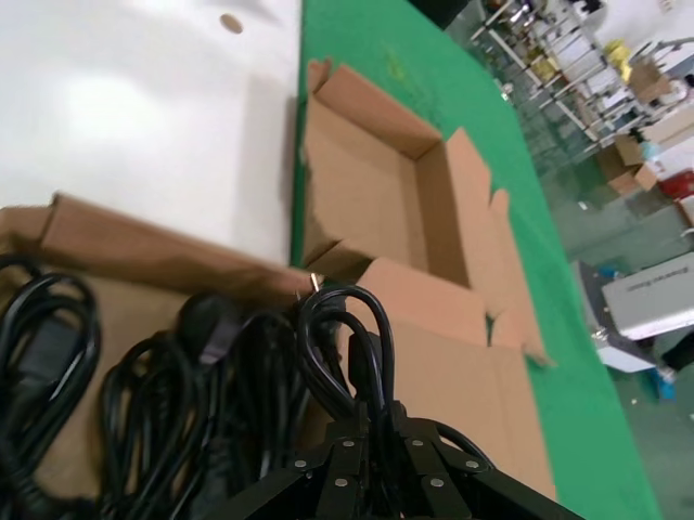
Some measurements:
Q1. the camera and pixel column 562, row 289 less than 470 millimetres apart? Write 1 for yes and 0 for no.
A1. 0

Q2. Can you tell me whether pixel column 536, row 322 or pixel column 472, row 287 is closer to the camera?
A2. pixel column 472, row 287

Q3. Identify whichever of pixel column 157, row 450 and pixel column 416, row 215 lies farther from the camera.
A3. pixel column 416, row 215

